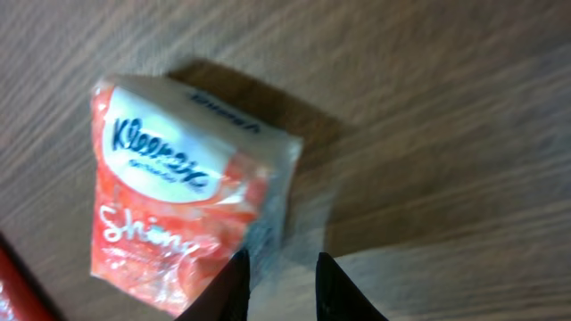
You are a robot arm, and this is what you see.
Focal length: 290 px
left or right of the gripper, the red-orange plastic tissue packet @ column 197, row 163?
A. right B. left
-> B. left
